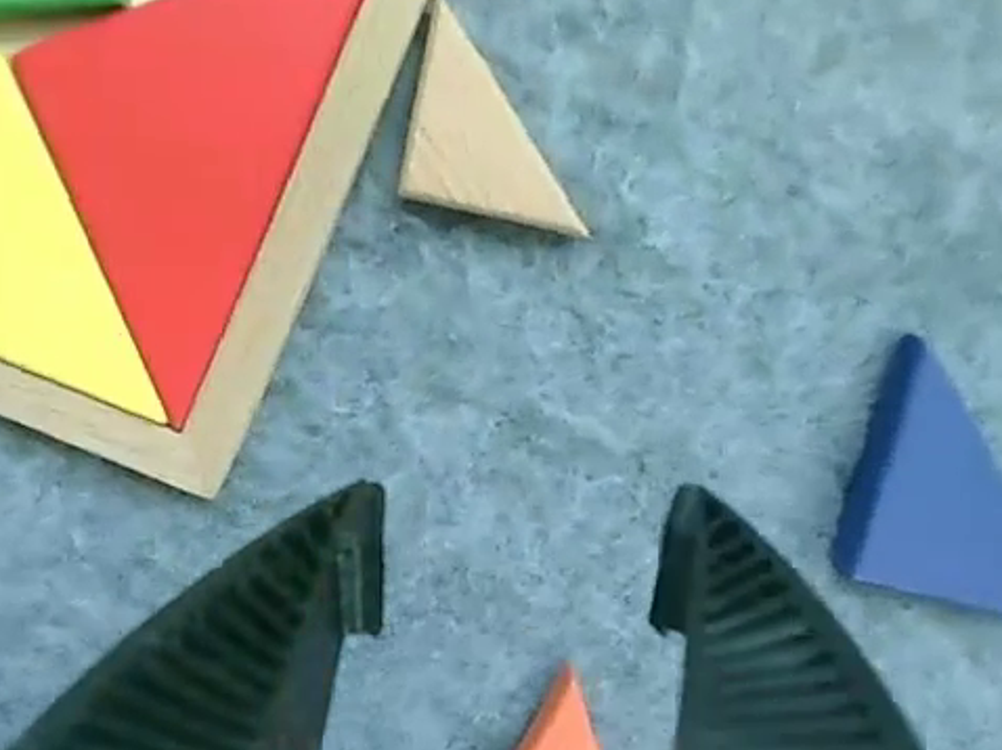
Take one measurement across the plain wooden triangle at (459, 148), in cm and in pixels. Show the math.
Real size ≈ 2.3 cm
Opposite edges: (399, 185), (517, 113)
Size in the image = √((517 - 399)² + (185 - 113)²) = 138 px
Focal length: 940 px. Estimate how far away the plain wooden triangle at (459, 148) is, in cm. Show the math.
Depth = focal length · real size / size in the image = 940 · 2.3 / 138 = 15.7 cm
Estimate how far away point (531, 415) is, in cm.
17.6
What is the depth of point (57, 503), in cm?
17.4
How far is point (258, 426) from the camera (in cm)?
17.4
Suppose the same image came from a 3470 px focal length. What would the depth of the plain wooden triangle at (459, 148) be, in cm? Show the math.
Depth = focal length · real size / size in the image = 3470 · 2.3 / 138 = 57.8 cm
